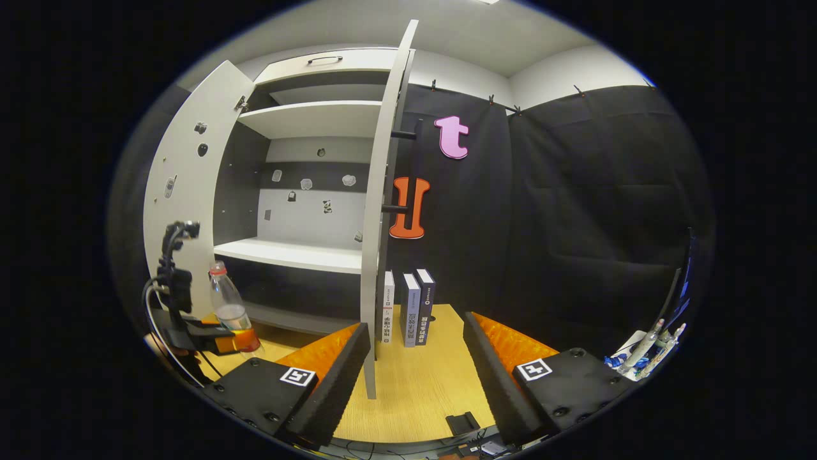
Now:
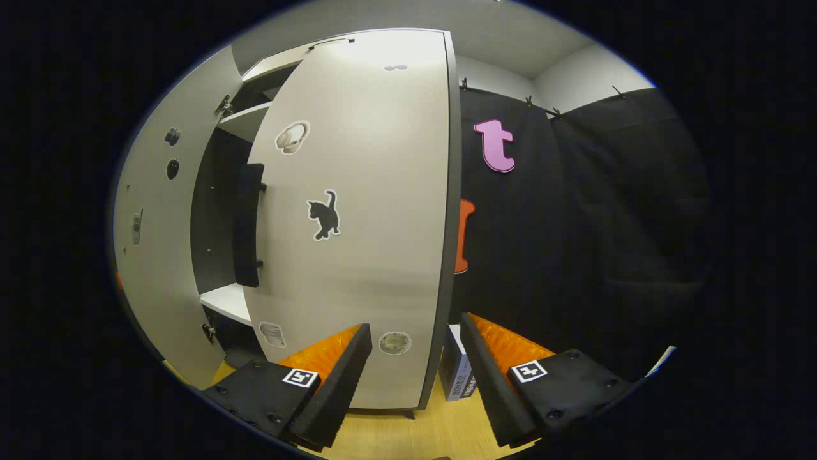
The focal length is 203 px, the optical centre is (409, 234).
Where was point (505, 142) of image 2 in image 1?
[461, 134]
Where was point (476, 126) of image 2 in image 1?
[436, 122]
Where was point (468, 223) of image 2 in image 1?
[424, 198]
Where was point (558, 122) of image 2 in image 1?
[517, 118]
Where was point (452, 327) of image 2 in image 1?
[404, 274]
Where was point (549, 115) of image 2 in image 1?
[508, 111]
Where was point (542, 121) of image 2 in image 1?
[500, 116]
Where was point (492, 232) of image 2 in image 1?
[443, 206]
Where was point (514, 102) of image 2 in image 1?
[476, 100]
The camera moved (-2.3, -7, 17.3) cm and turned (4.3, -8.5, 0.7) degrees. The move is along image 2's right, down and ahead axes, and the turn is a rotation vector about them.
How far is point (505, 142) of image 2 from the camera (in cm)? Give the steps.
Same point in image 1: (461, 134)
Lens distortion: too large to triangulate
Estimated depth: about 74.2 cm
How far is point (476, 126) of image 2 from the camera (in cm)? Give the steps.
Same point in image 1: (436, 122)
Lens distortion: too large to triangulate
Estimated depth: about 73.7 cm
